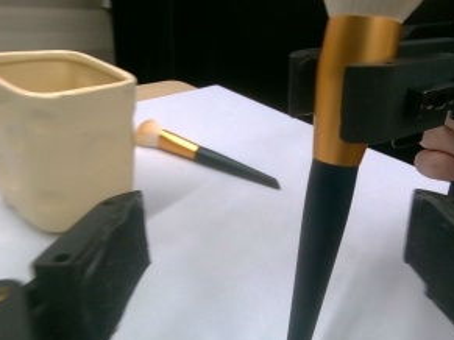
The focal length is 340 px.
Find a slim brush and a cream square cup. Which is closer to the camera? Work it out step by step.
Slim brush: at (155, 136), depth ≈ 37.3 cm
Cream square cup: at (53, 97), depth ≈ 19.0 cm
Compare the depths: 19.0 < 37.3
Answer: cream square cup
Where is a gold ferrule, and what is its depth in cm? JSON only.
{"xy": [361, 36], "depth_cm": 9.5}
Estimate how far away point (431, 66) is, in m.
0.097
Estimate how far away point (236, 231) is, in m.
0.293
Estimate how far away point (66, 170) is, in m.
0.218
